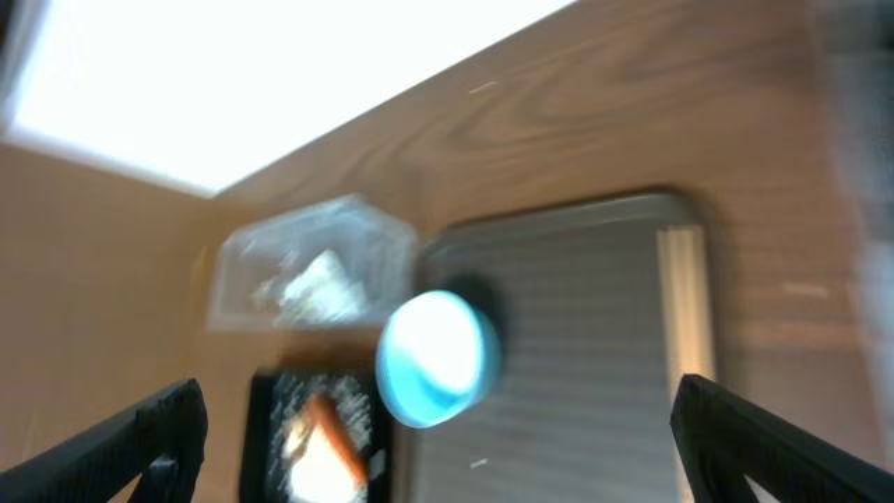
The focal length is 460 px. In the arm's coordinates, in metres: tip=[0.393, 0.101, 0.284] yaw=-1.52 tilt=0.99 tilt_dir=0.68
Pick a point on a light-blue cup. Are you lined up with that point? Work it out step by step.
Light-blue cup: at (439, 344)
Where the gripper would land, going straight down: (736, 403)
Gap right in the picture ≈ -0.258 m
Gap up in the picture ≈ 0.056 m
Picture right, in the arm's axes = (cos(yaw), sin(yaw)) = (cos(-1.52), sin(-1.52)) = (0.051, -0.999)
Picture up, in the arm's axes = (-sin(yaw), cos(yaw)) = (0.999, 0.051)
Move = gap right × picture right + gap up × picture up = -0.258 × (0.051, -0.999) + 0.056 × (0.999, 0.051) = (0.043, 0.261) m
New position = tip + move = (0.393, 0.101) + (0.043, 0.261) = (0.436, 0.362) m
Distance to move = √(0.043² + 0.261²) = 0.265 m
Lined up (within 0.02 m)? 0.265 ≥ 0.02, so no
